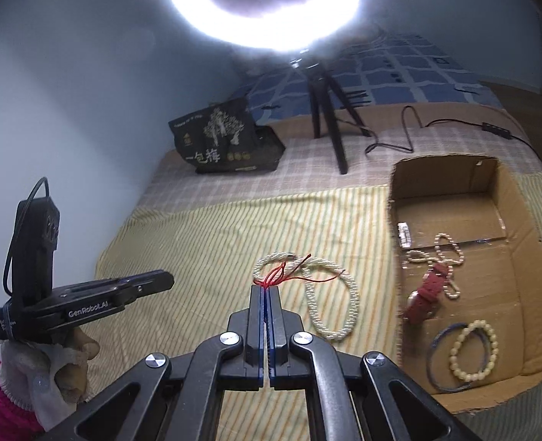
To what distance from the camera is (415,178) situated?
254mm

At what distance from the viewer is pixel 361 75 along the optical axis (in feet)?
2.079

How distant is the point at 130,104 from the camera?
556 millimetres

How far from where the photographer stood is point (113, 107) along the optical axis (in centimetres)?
50.6

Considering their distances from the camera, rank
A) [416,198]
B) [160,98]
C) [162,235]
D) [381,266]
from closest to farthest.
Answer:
[381,266] < [416,198] < [162,235] < [160,98]

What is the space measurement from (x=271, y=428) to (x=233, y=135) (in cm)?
44.9

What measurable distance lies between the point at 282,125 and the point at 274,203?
258 millimetres

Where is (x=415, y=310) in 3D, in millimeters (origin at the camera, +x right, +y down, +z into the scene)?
(123, 74, 161)

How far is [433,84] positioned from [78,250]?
104.3 cm

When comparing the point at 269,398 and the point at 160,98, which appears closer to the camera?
the point at 269,398

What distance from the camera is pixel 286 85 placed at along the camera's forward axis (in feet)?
2.507

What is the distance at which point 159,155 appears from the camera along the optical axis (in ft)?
2.214

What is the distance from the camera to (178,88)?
72.0 centimetres

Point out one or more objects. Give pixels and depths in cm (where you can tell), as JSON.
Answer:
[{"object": "red watch", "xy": [428, 296], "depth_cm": 15.5}, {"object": "blue bangle", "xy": [445, 380]}, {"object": "bead bracelet", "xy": [474, 349]}, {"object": "box", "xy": [395, 231], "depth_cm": 22.0}, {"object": "thin pearl chain", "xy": [445, 254]}]

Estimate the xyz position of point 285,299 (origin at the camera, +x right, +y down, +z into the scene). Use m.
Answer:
(0.018, 0.093, 0.268)

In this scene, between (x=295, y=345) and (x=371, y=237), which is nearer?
(x=295, y=345)

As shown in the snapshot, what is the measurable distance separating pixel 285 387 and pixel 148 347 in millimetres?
335

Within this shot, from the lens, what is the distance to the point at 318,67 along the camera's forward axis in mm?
297
